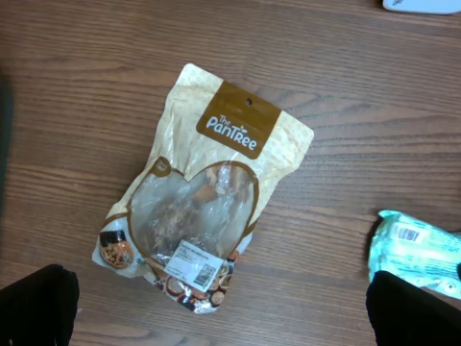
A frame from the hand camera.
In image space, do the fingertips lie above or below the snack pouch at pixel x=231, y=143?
below
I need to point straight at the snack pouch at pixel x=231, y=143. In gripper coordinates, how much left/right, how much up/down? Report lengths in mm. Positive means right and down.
(+13, +36)
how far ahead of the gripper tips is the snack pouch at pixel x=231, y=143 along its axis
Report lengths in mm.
218
